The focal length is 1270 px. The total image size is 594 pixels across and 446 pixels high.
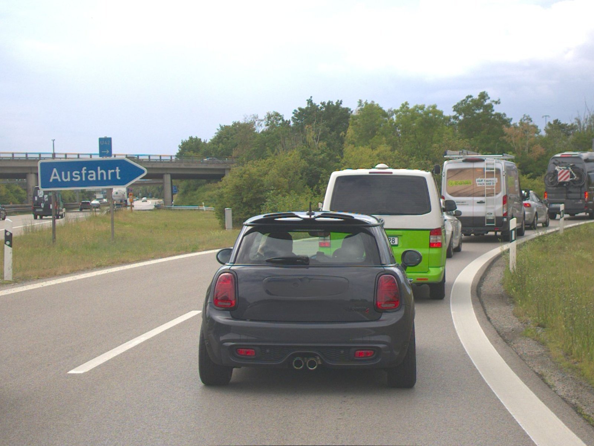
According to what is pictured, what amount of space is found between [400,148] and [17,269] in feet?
175

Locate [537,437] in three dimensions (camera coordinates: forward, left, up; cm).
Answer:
(818, -154, -137)

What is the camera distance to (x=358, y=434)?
8287 mm

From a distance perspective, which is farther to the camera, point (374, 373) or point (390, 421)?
point (374, 373)

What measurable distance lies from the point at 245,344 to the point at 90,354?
10.4 feet

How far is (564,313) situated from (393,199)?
333 cm

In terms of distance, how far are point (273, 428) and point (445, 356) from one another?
13.3ft

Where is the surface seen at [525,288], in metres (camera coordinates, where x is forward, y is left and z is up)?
(20.10, -3.61, -1.03)

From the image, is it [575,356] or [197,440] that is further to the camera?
[575,356]

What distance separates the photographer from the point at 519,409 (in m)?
9.30

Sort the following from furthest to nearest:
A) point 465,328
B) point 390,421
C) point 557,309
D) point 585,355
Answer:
point 557,309 > point 465,328 > point 585,355 > point 390,421

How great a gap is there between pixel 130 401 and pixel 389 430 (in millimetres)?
2120

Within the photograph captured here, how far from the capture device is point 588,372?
1166 cm

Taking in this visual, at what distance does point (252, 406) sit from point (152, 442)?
156cm

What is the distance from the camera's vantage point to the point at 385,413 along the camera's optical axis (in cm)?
926

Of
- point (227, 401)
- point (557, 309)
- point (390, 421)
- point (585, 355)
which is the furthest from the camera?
point (557, 309)

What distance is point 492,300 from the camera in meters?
19.3

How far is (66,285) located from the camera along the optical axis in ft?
69.0

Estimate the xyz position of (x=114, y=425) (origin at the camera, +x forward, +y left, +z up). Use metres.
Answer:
(8.56, 1.22, -1.35)

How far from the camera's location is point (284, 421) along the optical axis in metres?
8.80

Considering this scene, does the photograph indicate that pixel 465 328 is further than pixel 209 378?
Yes

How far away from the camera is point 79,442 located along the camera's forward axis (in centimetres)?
809

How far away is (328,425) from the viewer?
8.58 metres
